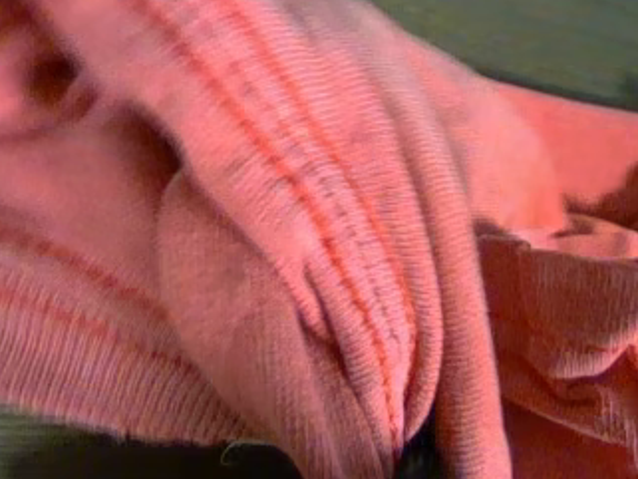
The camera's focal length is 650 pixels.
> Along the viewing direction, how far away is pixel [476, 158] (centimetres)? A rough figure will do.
About 20 centimetres from the camera.
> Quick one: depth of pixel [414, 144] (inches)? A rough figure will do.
Roughly 5 inches from the viewpoint.
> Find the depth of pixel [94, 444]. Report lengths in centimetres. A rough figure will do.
I'd estimate 19 centimetres.
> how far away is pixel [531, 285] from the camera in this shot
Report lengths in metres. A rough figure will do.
Maybe 0.17 metres.
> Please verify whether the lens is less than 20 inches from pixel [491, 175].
Yep.
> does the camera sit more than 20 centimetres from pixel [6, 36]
Nope.
